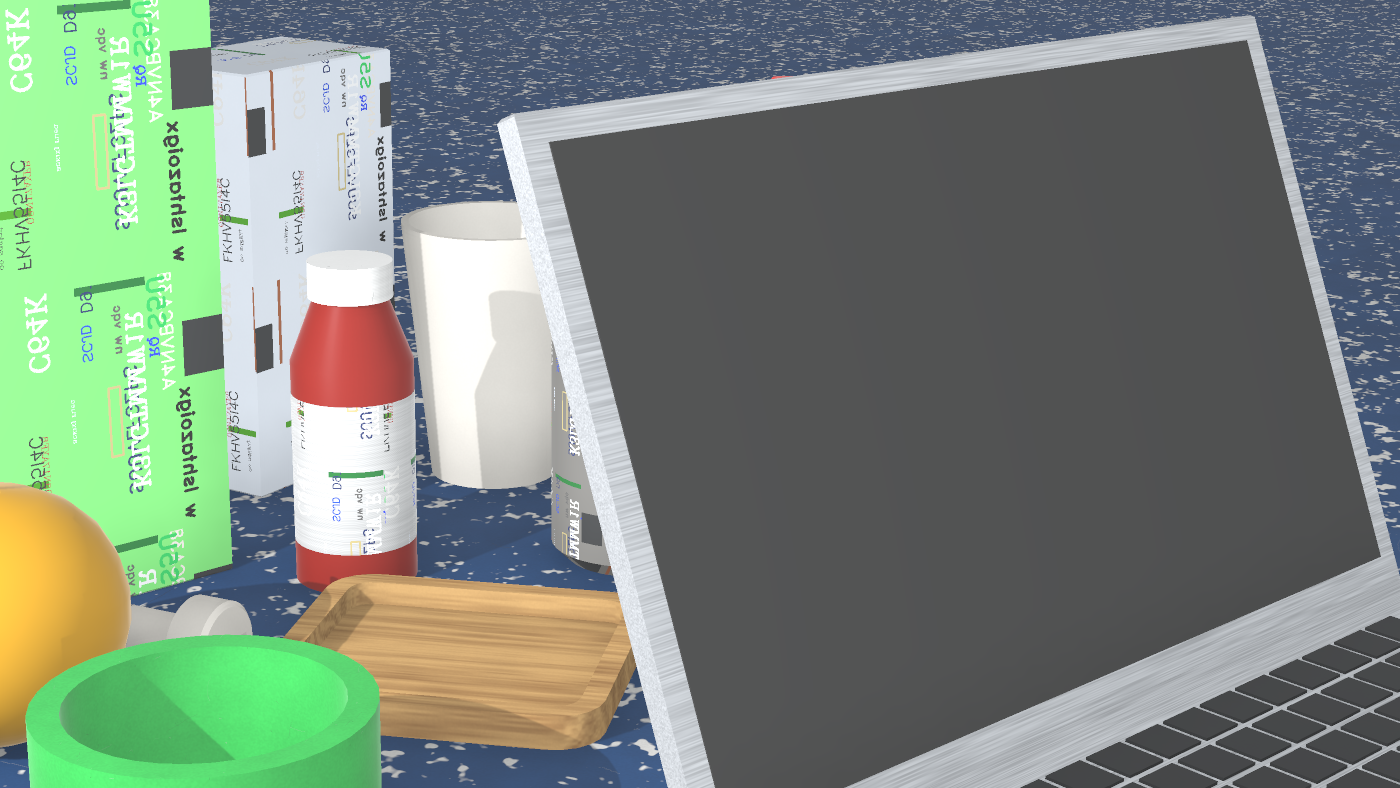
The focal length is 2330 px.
[INFO] depth of the bottle at pixel (352, 425): 32 inches
[INFO] range the bottle at pixel (352, 425) to the tray at pixel (480, 657): 4 inches
[INFO] estimated depth of the tray at pixel (480, 657): 30 inches
[INFO] the point at (218, 30) z distance from camera: 86 inches
[INFO] nearest pick (the cup at pixel (480, 344), the point at (1128, 574)): the point at (1128, 574)
[INFO] the point at (250, 467) distance from viewpoint: 36 inches
